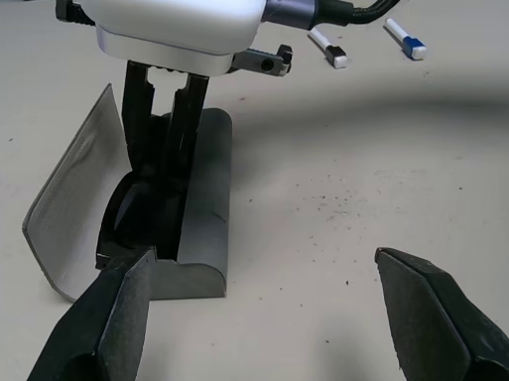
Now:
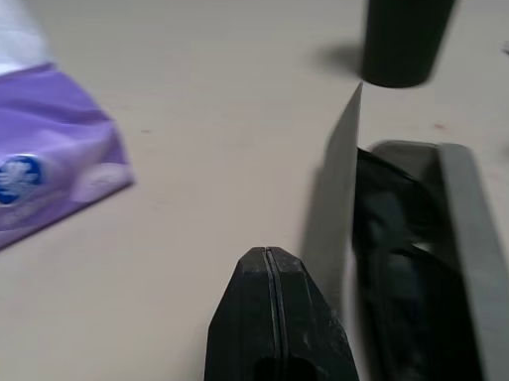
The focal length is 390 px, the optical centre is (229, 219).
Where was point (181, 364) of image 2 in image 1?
[21, 288]
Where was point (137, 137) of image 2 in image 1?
[2, 145]
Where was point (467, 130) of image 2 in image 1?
[261, 98]
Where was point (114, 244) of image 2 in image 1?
out of view
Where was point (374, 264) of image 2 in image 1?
[142, 191]
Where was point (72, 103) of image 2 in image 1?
out of view
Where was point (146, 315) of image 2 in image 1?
out of view
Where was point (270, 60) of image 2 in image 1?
[123, 66]
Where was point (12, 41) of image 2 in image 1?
out of view
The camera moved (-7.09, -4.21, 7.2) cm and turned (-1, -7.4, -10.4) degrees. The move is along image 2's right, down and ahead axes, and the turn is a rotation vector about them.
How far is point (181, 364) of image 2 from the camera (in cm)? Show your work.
In image 1: (21, 288)
Lens distortion: small
With the camera's turn undone = (21, 288) rotated by (1, 7.4, 10.4) degrees = (74, 245)
Parallax in y = 245 - 364 = -119 px
Pixels from centre = 245 - 219 = 26 px
Depth = (focal length * move down - pixels from centre * move ahead) / parallax = (390 * (-4.21) - 26 * 7.2) / (-119) = (-1641.9 - 187.2) / (-119) = -1829.1 / (-119) = 15.4 cm
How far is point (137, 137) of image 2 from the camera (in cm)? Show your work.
In image 1: (2, 145)
Lens distortion: small
With the camera's turn undone = (2, 145) rotated by (1, 7.4, 10.4) degrees = (80, 109)
Parallax in x = 80 - 137 = -57 px
Pixels from centre = 80 - 229 = -149 px
Depth = (focal length * move right - pixels from centre * move ahead) / parallax = (390 * (-7.09) - (-149) * 7.2) / (-57) = (-2765.1 - (-1072.8)) / (-57) = -1692.3 / (-57) = 29.7 cm
